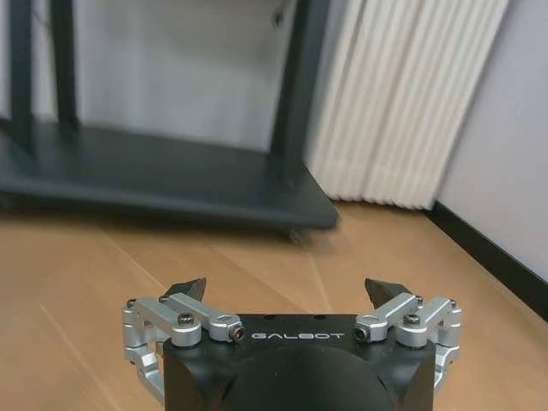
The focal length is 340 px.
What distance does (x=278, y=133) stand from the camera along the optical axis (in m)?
0.891

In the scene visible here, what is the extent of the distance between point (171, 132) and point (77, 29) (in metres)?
0.329

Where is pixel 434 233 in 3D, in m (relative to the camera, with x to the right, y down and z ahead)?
(0.429, 0.076, 0.901)

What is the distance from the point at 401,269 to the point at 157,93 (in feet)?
2.495

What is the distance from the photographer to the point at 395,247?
2.572 feet

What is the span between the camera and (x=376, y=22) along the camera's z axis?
777 millimetres

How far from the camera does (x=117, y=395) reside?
343 millimetres

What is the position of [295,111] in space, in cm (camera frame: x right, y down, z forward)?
(4.5, -19.1, 68.9)

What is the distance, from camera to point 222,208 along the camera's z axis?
60.4 centimetres

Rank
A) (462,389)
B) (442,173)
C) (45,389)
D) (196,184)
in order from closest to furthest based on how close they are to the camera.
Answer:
(45,389), (462,389), (196,184), (442,173)

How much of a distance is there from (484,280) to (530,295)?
82 mm

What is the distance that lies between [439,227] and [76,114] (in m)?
0.997

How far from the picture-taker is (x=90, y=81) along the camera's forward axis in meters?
0.884

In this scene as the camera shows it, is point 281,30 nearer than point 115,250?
No

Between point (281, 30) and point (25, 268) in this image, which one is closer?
point (25, 268)

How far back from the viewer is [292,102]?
0.684 metres

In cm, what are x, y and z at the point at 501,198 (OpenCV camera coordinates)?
(51.9, -1.6, 77.0)

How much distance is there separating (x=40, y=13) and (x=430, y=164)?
104.9 centimetres

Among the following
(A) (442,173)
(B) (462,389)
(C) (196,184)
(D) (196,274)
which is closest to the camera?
(B) (462,389)

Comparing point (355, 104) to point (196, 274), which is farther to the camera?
point (355, 104)

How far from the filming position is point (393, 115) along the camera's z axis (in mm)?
870

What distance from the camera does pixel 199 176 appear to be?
0.708 metres

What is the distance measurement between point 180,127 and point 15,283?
617 millimetres
